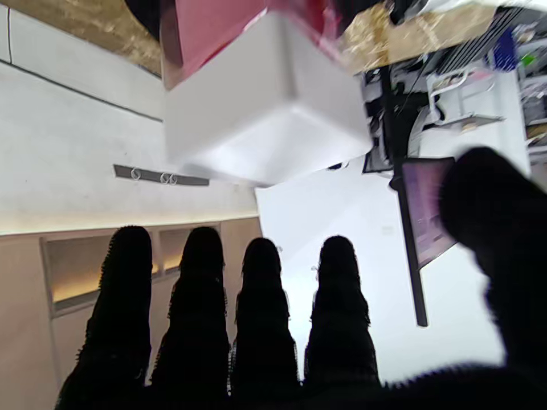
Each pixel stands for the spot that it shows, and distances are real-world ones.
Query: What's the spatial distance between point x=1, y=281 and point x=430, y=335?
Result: 2.40 m
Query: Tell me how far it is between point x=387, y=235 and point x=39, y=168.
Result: 2.10 m
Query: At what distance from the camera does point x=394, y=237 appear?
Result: 2.22 m
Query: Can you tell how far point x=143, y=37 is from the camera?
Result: 0.57 m
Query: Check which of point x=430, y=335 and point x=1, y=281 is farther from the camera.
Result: Point x=430, y=335
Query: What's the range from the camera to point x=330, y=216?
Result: 2.29 m
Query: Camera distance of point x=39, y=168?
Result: 0.57 m
